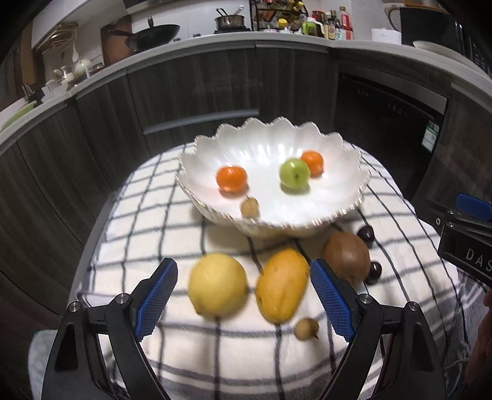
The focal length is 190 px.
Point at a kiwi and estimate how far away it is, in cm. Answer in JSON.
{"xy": [346, 256], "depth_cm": 16.3}
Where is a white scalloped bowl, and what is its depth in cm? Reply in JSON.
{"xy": [347, 172], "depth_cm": 26.7}
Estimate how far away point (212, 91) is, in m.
0.731
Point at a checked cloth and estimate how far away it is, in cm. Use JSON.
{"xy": [147, 233], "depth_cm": 25.8}
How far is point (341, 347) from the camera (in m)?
0.132
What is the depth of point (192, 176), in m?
0.275
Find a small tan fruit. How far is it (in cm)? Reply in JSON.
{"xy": [249, 207], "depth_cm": 24.3}
